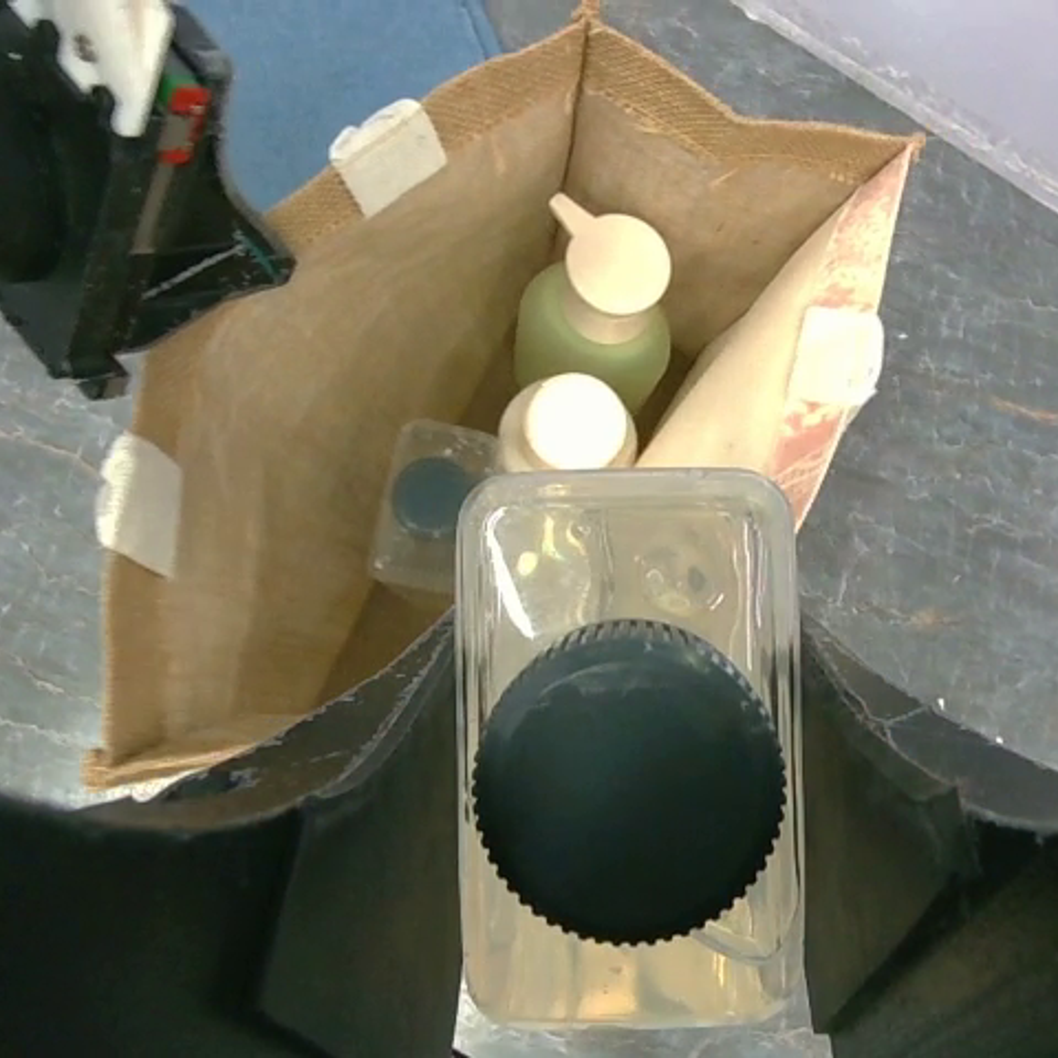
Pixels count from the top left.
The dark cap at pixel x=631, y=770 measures 3.8 cm across.
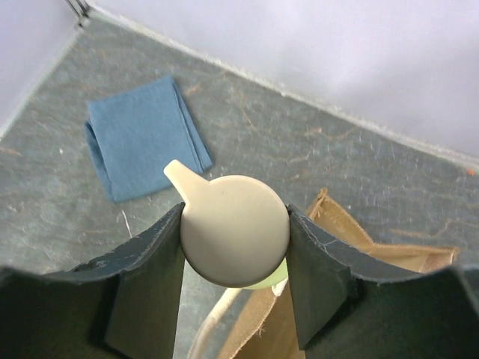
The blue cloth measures 21.7 cm across.
